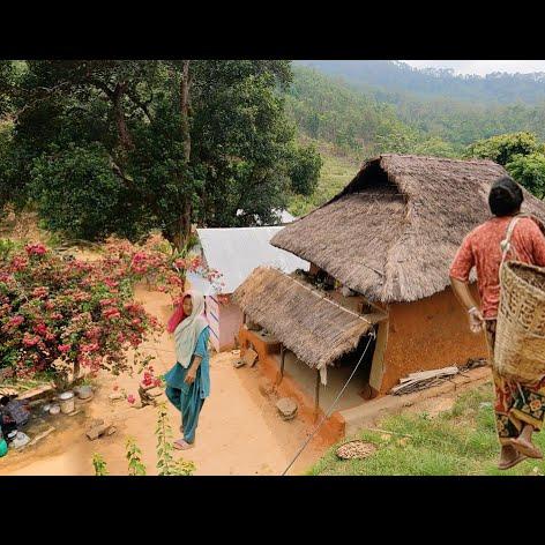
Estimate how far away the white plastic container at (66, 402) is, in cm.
785.2
